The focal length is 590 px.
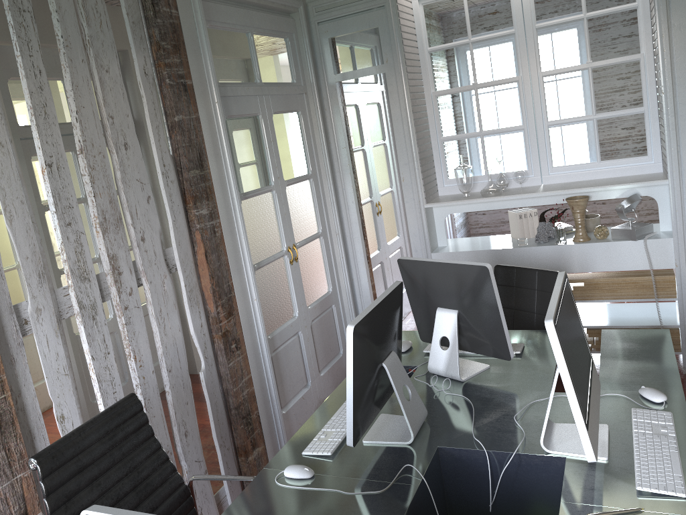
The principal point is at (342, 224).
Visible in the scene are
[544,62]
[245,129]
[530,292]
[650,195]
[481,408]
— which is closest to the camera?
[481,408]

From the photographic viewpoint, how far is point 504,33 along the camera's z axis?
3.98 meters

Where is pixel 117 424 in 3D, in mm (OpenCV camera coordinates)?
(-753, 667, 1980)

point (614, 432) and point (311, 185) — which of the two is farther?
point (311, 185)

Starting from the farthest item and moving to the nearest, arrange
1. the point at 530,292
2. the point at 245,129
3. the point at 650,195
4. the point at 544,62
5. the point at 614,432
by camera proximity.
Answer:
the point at 544,62 > the point at 650,195 > the point at 245,129 > the point at 530,292 > the point at 614,432

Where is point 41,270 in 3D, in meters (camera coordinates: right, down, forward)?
(-1.09, 0.17, 2.15)

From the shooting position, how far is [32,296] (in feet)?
6.93

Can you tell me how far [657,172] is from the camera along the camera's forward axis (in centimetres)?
376

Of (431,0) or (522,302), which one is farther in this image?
(431,0)

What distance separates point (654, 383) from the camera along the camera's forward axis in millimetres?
2129

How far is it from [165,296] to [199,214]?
0.44 meters

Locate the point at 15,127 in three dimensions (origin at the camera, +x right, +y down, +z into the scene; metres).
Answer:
(-2.02, -0.59, 3.65)

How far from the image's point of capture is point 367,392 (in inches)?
75.7

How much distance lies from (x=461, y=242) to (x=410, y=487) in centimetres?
273

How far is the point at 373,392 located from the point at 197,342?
1.23 meters

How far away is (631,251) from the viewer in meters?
3.62

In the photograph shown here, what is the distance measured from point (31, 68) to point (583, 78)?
3.20 m

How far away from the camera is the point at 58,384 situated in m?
2.18

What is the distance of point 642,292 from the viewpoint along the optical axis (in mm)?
3635

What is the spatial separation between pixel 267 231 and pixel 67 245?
1.43 m

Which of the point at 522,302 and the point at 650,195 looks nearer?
the point at 522,302

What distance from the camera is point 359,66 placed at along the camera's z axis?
412 cm

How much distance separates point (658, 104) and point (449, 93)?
132 centimetres
